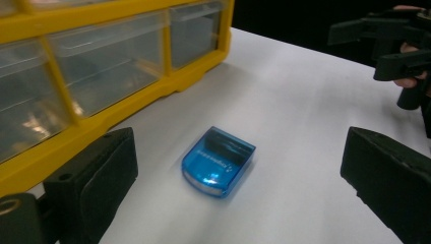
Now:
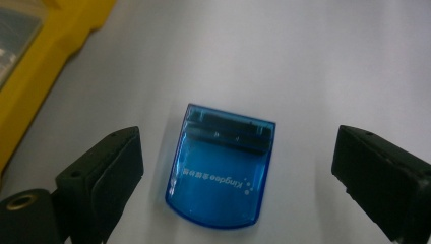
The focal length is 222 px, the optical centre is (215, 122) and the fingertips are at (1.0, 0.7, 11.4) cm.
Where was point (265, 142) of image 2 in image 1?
[246, 154]
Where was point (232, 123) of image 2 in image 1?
[231, 140]
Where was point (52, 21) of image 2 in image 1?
[163, 80]
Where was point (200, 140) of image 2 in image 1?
[211, 142]
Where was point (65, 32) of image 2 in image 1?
[166, 85]
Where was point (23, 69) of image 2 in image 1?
[137, 95]
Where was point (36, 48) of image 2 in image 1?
[148, 88]
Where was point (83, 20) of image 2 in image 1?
[176, 83]
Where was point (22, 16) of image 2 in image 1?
[152, 74]
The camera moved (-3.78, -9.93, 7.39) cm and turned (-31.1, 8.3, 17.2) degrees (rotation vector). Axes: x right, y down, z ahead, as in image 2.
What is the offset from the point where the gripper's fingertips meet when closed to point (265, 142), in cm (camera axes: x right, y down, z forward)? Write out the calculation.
Same point in image 1: (246, 154)
Lens distortion: small
Corrected for the turn = (246, 154) rotated by (31.1, -8.3, -17.2) degrees = (204, 24)
Shift in y = 24 - 142 = -118 px
Pixels from centre = 24 - 122 = -98 px
Depth = (focal length * move down - pixels from centre * move ahead) / shift = (222 * (-9.93) - (-98) * 7.39) / (-118) = (-2204.46 - (-724.22)) / (-118) = -1480.24 / (-118) = 12.5 cm
Right of the camera = (x - centre x) * depth / focal length = (265 - 215) * 12.5 / 222 = 2.8 cm
Down from the camera = (y - centre y) * depth / focal length = (142 - 122) * 12.5 / 222 = 1.1 cm
From the fingertips = (right, down, depth) - fingertips = (2.8, 1.1, 12.5) - (1.0, 0.7, 11.4) = (1.8, 0.4, 1.1) cm
Between the fingers? maybe
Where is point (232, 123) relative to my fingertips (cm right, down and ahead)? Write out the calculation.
Same point in image 1: (231, 140)
Lens distortion: small
Corrected for the turn = (231, 140) rotated by (31.1, -8.3, -17.2) degrees = (184, 12)
Shift in y = 12 - 123 = -111 px
Pixels from centre = 12 - 122 = -110 px
Depth = (focal length * move down - pixels from centre * move ahead) / shift = (222 * (-9.93) - (-110) * 7.39) / (-111) = (-2204.46 - (-812.9)) / (-111) = -1391.56 / (-111) = 12.5 cm
Right of the camera = (x - centre x) * depth / focal length = (232 - 215) * 12.5 / 222 = 1.0 cm
Down from the camera = (y - centre y) * depth / focal length = (123 - 122) * 12.5 / 222 = 0.1 cm
From the fingertips = (right, down, depth) - fingertips = (1.0, 0.1, 12.5) - (1.0, 0.7, 11.4) = (0.0, -0.6, 1.1) cm
Between the fingers? maybe
